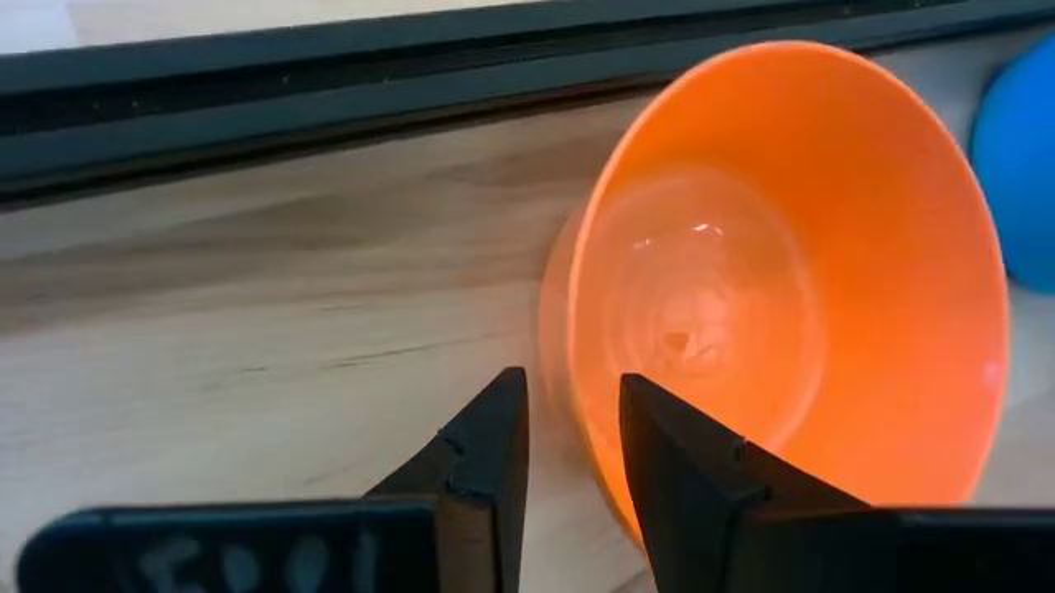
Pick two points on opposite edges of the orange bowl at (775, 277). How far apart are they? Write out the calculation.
Physical span ~ 11.5 cm
Opposite edges: (542, 309), (1000, 257)
Apparent span = sqrt((1000 - 542)**2 + (309 - 257)**2) = 461 px
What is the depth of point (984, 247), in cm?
13.2
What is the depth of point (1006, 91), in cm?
18.6
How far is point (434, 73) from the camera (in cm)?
11.5
